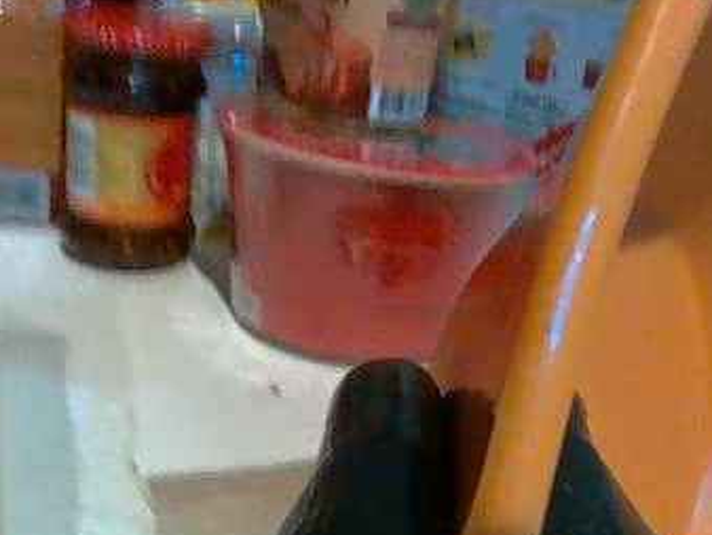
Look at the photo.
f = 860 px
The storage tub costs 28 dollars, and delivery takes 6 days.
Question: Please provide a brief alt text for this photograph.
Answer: A blurry view of a dark jar, a reddish translucent tub and printed packaging on a white surface, with an orange object in the foreground.

Question: Am I right that the point located at (370, 223) is closer to the camera than point (389, 523), or not?
Answer: No

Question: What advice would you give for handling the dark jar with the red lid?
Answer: Grip it firmly around its body and keep it upright, as it may be breakable.

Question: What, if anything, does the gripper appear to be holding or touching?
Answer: Apparently an orange object

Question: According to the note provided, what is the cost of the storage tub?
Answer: 28 dollars

